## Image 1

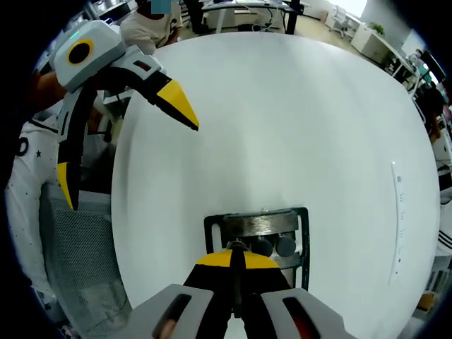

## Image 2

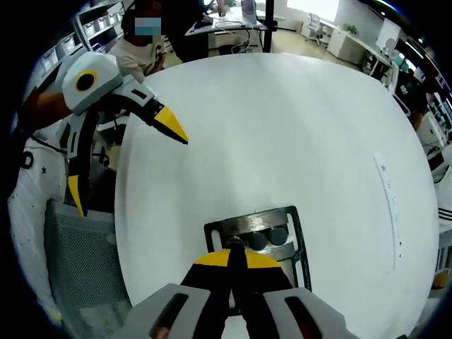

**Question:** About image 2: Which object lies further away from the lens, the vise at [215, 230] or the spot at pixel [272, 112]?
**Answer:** The spot at pixel [272, 112], I'd say.

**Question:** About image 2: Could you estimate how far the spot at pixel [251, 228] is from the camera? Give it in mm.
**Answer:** Somewhere near 162 mm.

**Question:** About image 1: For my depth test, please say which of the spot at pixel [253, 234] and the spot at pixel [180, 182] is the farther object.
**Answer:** Probably the spot at pixel [180, 182].

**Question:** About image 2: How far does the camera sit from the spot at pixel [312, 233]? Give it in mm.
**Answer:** 196 mm from the camera.

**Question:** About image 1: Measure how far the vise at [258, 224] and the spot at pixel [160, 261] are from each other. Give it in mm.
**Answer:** 159 mm

